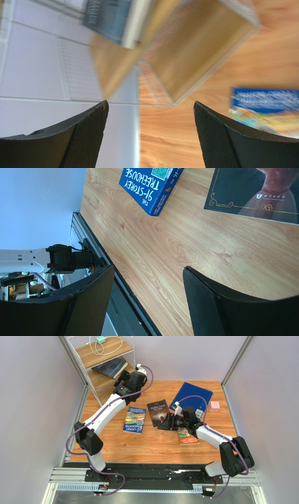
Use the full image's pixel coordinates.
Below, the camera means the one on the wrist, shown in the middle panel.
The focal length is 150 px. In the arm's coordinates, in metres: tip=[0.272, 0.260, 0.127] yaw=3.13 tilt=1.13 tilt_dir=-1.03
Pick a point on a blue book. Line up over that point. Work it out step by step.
Blue book: at (151, 185)
Spot straight below the gripper: (204, 262)
Error right in the image ≈ -0.085 m
Error up in the image ≈ 0.136 m
Image right, in the arm's axes = (cos(yaw), sin(yaw)) = (cos(3.13), sin(3.13)) = (-1.000, 0.012)
Image up, in the arm's axes = (-sin(yaw), cos(yaw)) = (-0.012, -1.000)
Move = error right × image right + error up × image up = -0.085 × (-1.000, 0.012) + 0.136 × (-0.012, -1.000) = (0.083, -0.137) m
New position = tip + move = (0.272, 0.260) + (0.083, -0.137) = (0.355, 0.123) m
Length of the move = √(0.083² + (-0.137)²) = 0.160 m
Lined up to begin with (within 0.02 m)? 0.160 ≥ 0.02, so no
